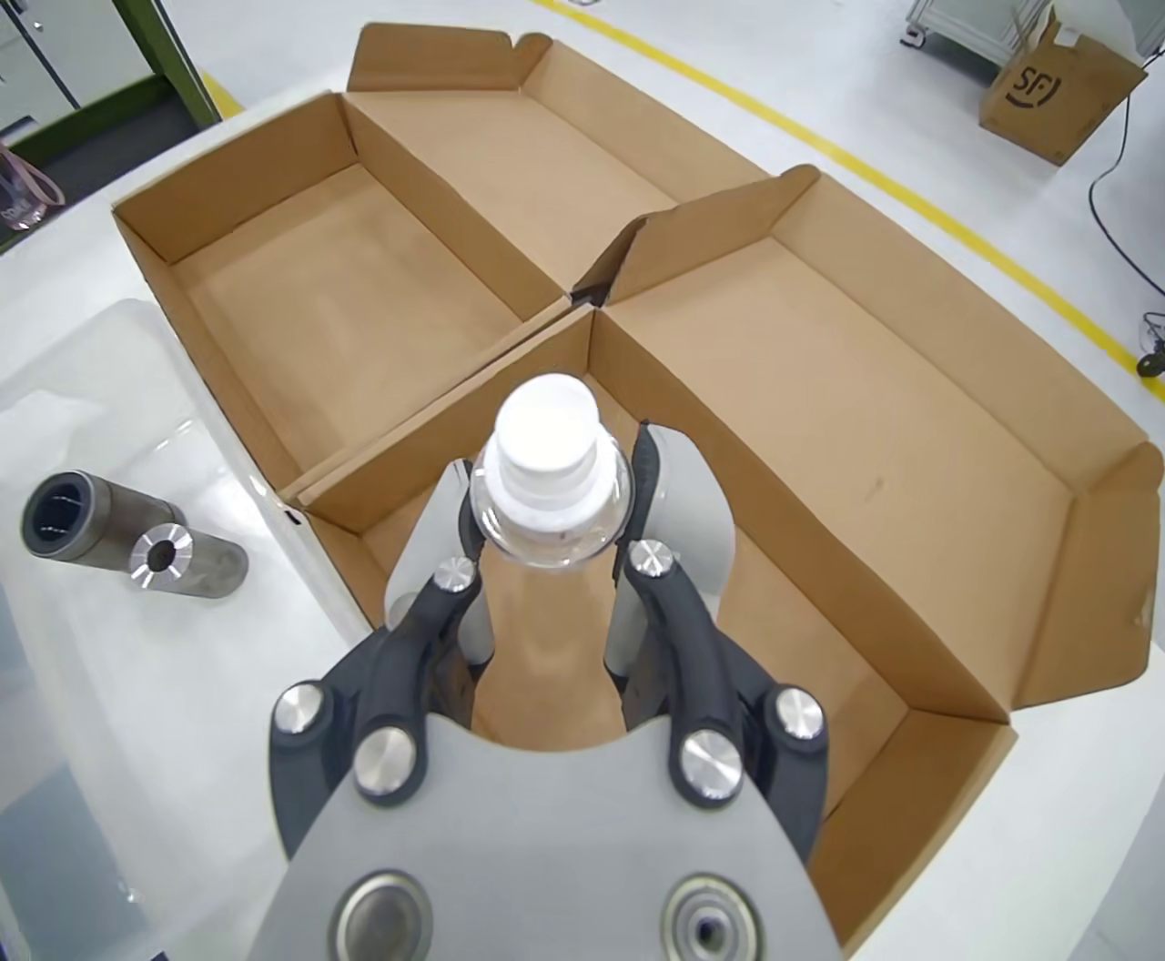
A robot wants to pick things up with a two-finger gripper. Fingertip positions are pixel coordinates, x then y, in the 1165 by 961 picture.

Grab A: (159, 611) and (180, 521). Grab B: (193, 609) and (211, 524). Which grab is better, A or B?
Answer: B

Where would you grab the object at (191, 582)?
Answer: [[178, 612], [217, 519]]

